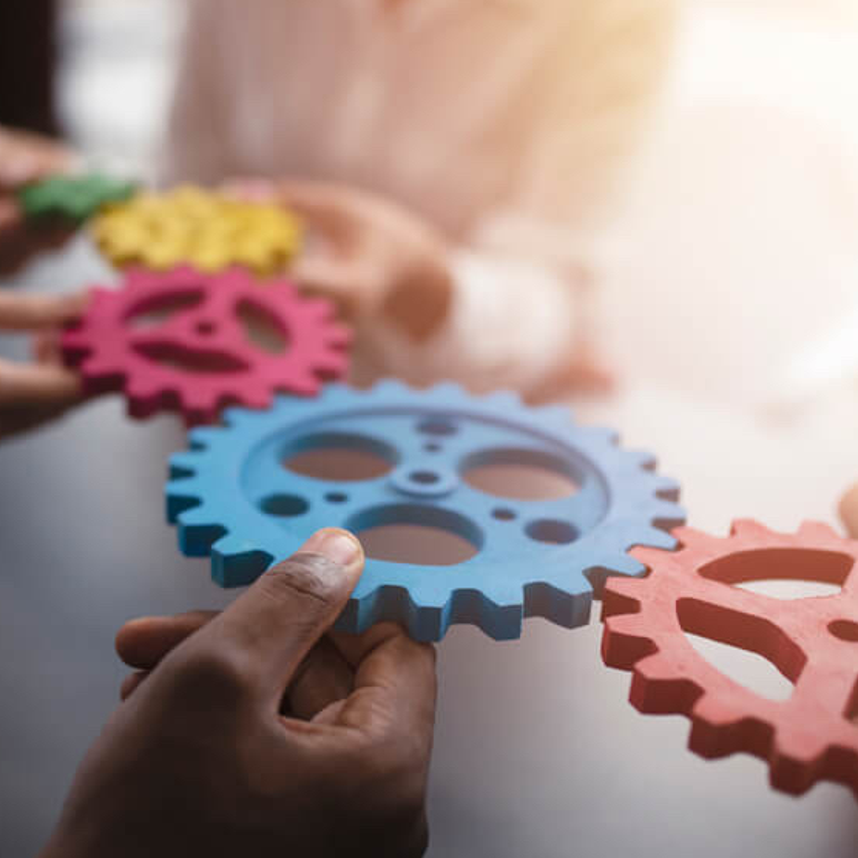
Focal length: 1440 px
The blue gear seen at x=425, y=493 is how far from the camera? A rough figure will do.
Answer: About 42 cm from the camera.
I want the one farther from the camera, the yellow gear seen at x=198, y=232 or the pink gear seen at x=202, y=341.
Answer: The yellow gear, I'd say.
